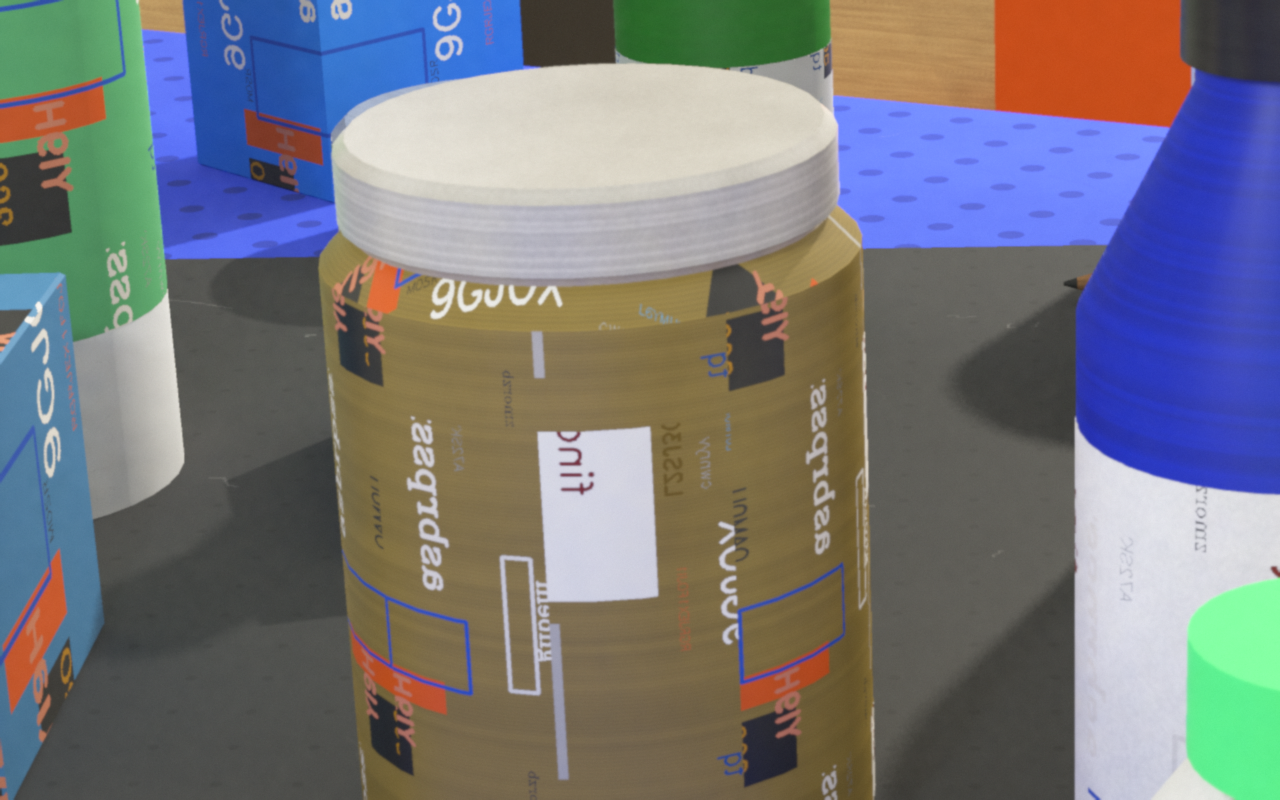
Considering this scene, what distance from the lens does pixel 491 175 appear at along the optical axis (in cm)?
46.8

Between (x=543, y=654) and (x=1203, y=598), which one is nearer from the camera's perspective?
(x=1203, y=598)

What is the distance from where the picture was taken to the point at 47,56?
0.646 metres

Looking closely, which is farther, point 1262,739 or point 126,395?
point 126,395

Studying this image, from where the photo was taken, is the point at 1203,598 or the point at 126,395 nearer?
the point at 1203,598

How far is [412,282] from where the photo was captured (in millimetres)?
473

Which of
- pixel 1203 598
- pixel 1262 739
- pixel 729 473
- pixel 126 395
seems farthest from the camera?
pixel 126 395

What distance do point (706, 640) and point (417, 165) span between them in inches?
3.29

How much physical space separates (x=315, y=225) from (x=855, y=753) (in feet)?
1.339

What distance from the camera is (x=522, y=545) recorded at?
0.474 meters

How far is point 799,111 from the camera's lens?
0.495m

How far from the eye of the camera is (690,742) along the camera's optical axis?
485 mm

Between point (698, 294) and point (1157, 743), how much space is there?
3.72 inches

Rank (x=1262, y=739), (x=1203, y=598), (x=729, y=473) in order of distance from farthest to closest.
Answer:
(x=729, y=473)
(x=1203, y=598)
(x=1262, y=739)

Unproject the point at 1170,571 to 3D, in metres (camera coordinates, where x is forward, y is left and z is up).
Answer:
(0.420, -0.070, -0.023)

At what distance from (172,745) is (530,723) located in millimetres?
112

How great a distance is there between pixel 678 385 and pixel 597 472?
0.70 inches

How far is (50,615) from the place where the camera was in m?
0.583

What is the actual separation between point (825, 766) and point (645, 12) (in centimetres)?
27.1

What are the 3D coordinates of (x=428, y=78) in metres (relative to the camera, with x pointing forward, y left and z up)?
(0.918, 0.061, 0.093)

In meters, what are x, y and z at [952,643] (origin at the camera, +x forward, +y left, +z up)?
(0.599, -0.059, -0.046)

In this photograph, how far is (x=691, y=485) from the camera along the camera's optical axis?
0.472m

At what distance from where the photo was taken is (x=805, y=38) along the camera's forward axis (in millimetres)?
732
